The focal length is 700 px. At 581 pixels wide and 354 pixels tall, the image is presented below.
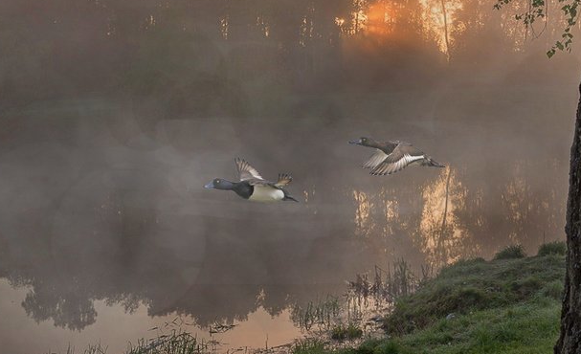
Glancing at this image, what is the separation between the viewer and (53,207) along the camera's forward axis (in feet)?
124

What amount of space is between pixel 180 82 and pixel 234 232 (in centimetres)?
4794

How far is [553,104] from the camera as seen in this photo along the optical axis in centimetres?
8031

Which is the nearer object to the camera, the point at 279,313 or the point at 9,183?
the point at 279,313

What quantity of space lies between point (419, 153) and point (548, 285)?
5410 millimetres

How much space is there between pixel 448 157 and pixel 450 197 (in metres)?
17.4

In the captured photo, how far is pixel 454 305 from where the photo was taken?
17490 millimetres

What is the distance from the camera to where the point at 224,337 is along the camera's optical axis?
17.7 m

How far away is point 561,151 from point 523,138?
10.2 m

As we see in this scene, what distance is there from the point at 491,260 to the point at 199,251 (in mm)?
11472

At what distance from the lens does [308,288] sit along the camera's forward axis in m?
22.4

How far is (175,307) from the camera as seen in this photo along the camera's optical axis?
20.5m

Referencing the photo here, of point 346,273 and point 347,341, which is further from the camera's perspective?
point 346,273

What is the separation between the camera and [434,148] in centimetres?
6191

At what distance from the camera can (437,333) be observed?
14.7 m

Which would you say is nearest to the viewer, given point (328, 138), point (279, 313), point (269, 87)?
point (279, 313)

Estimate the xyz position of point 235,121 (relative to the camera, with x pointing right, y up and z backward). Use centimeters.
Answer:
(-564, 564, -7160)

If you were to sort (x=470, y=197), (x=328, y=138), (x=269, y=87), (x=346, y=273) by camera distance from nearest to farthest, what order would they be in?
(x=346, y=273) < (x=470, y=197) < (x=328, y=138) < (x=269, y=87)

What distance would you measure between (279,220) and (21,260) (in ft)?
39.1

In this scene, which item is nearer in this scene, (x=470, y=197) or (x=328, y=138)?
(x=470, y=197)

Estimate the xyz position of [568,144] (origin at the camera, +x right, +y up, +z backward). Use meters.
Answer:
(22.68, 2.62, -58.66)

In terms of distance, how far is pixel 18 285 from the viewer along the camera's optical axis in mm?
23082

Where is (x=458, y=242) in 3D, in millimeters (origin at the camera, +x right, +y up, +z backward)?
(6843, -2678, -28980)
